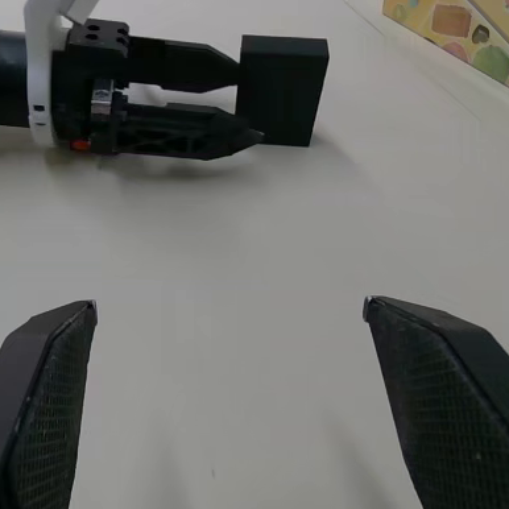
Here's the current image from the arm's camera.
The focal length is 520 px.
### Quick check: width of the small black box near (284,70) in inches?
1.7 inches

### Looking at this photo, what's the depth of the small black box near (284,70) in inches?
10.4 inches

